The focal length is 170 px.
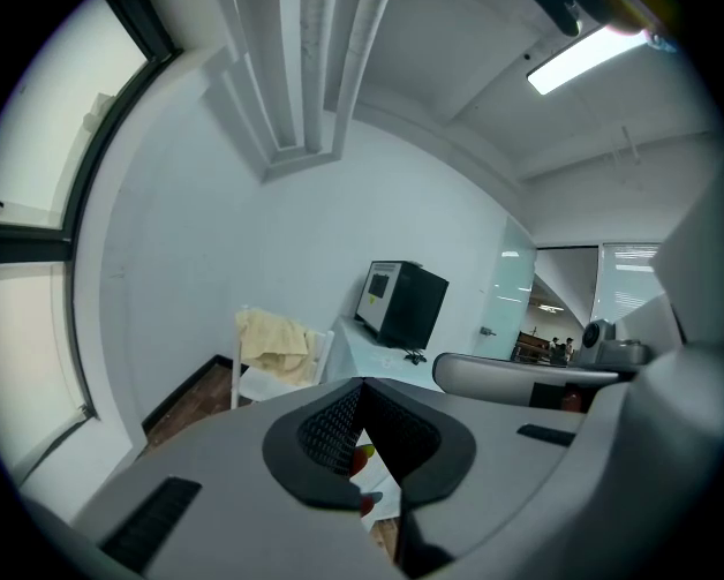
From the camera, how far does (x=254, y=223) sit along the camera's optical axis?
1.20m

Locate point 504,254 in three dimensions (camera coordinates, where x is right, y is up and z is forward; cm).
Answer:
(174.8, 44.3, 176.3)

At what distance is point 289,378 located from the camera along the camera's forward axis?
1.858 ft

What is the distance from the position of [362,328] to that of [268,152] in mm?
1560

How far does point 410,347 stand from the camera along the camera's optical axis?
1009 millimetres

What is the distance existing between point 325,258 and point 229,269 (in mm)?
761

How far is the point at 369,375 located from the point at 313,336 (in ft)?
0.81

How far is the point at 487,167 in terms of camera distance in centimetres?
165.7

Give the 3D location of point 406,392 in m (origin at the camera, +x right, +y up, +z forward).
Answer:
(0.024, -0.057, 0.086)

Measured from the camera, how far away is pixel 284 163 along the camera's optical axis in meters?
1.21

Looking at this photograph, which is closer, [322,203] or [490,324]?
[322,203]

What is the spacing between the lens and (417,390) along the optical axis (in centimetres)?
8.8

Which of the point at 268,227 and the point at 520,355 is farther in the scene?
the point at 520,355

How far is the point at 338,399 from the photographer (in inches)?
3.32

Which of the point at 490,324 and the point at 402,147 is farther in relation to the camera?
the point at 490,324

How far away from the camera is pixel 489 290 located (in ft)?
5.66

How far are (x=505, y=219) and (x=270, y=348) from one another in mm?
2702
